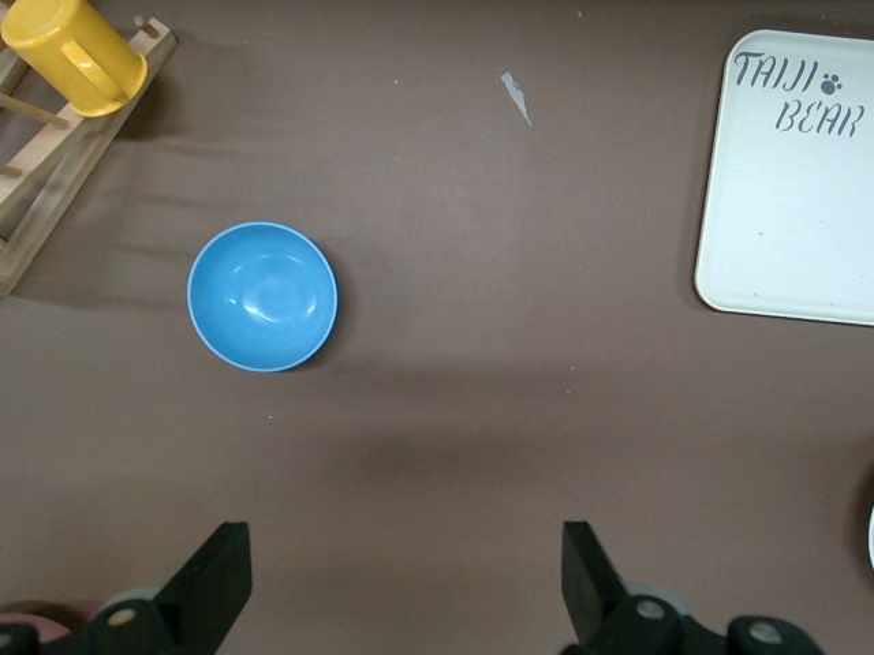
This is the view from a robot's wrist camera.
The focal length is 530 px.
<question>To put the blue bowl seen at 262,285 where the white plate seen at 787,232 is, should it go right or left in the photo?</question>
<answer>right</answer>
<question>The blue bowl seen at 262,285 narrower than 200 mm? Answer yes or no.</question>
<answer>Yes.</answer>
